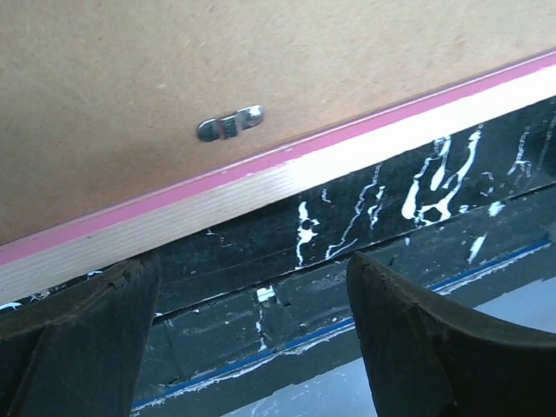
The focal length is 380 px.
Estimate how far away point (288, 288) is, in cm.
20.9
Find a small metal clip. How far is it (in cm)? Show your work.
Position in the image: (222, 128)
Edges: (198, 136), (263, 114)
Size in pixels = √((263 - 198)² + (136 - 114)²) = 69 px
True size ≈ 2.3 cm
Distance = focal length × true size / size in pixels = 380 × 2.3 / 69 = 12.7 cm
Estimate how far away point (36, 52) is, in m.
0.093
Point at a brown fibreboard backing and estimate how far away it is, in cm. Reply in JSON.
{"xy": [58, 91], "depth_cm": 10.1}
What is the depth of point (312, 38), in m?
0.119
